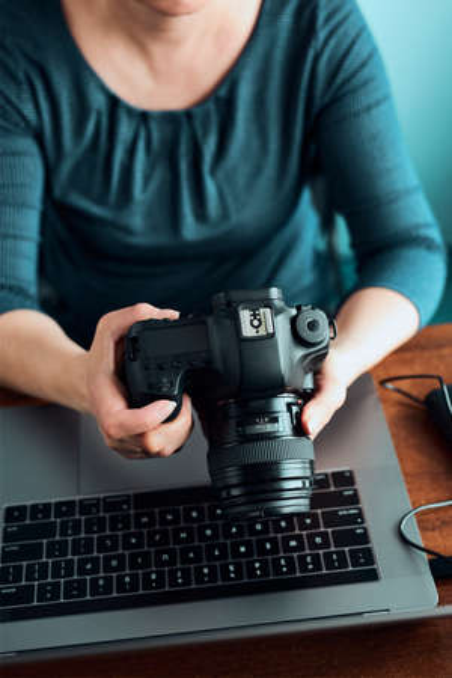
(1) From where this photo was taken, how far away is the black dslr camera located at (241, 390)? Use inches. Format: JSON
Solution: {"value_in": 27.4}
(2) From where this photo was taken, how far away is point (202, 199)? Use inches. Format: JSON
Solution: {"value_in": 37.9}
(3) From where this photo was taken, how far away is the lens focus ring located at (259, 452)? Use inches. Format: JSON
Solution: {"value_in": 27.5}
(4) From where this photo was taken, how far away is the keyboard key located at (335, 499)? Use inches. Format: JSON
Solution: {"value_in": 30.8}
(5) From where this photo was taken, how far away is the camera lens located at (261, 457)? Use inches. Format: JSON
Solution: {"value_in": 27.4}
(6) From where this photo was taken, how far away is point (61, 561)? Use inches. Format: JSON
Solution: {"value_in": 30.2}
